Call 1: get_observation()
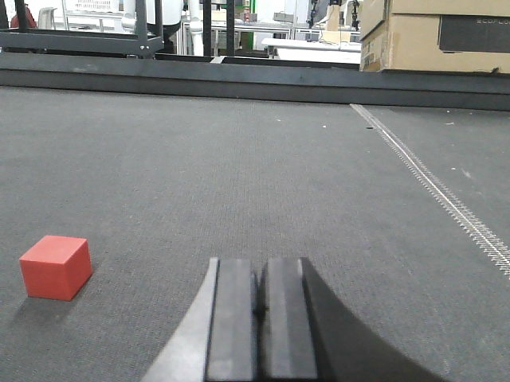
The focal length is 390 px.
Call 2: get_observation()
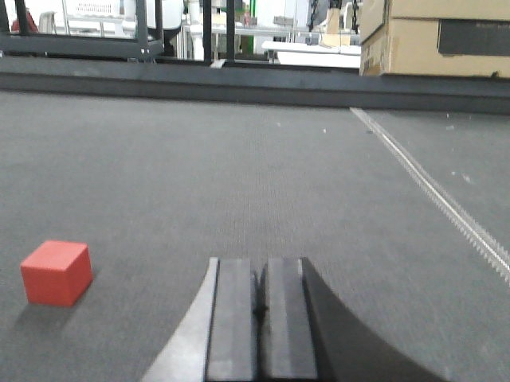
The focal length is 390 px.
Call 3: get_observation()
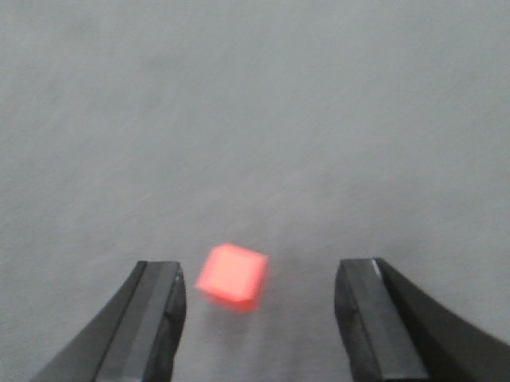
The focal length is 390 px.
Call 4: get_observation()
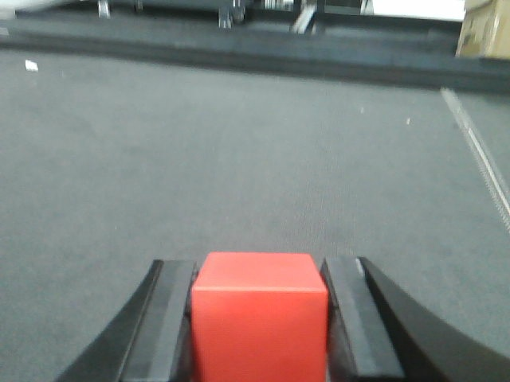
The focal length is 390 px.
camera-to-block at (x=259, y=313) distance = 9.8 centimeters
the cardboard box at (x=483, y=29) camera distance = 89.4 centimeters
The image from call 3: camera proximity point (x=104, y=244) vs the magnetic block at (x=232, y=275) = the magnetic block at (x=232, y=275)
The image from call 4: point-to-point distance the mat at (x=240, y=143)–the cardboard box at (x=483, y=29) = 63.6 centimeters
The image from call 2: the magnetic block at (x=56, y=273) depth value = 29.4 centimeters
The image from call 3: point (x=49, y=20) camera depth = 56.5 centimeters
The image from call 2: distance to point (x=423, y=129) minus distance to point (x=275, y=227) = 38.0 centimeters
